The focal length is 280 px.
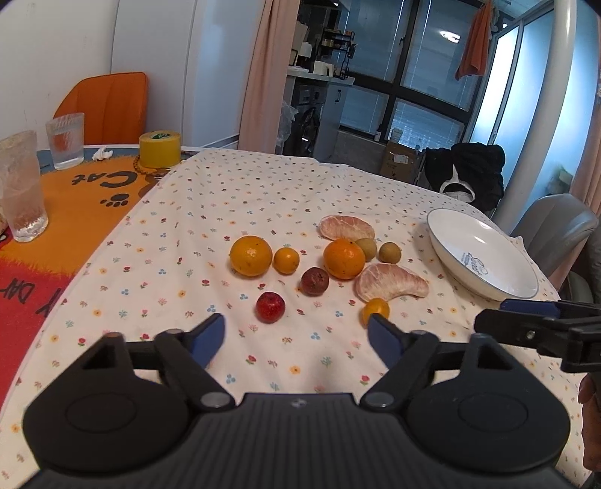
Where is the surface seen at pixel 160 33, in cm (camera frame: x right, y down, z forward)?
(-49.8, -78.9, 68.6)

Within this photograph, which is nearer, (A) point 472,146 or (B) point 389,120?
(A) point 472,146

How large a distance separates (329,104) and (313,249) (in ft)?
7.294

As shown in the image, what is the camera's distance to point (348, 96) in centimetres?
255.7

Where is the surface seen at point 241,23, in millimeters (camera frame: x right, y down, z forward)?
(-216, -877, 795)

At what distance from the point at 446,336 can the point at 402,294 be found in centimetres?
6.9

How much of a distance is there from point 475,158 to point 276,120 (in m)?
0.982

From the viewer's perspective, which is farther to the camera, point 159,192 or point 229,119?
point 229,119

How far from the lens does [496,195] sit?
1.049 meters

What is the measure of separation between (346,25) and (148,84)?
2.435 metres

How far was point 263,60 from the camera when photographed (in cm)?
99.9

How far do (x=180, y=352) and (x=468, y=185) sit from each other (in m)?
1.359

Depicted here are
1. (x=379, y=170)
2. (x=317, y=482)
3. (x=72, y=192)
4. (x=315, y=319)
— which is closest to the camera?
(x=317, y=482)

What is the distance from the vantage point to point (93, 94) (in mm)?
748

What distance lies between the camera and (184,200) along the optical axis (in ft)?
1.053

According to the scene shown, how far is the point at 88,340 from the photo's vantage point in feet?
0.542

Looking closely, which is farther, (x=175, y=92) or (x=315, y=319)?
(x=175, y=92)

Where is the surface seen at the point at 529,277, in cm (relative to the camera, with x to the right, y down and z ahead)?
(35.5, 4.0, 31.7)

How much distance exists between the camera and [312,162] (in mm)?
556

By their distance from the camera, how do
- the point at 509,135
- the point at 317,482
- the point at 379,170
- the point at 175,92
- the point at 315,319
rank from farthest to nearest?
1. the point at 379,170
2. the point at 509,135
3. the point at 175,92
4. the point at 315,319
5. the point at 317,482

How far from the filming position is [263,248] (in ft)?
0.845

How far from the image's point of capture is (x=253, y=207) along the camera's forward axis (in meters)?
0.367

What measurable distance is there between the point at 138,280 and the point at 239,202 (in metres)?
0.185
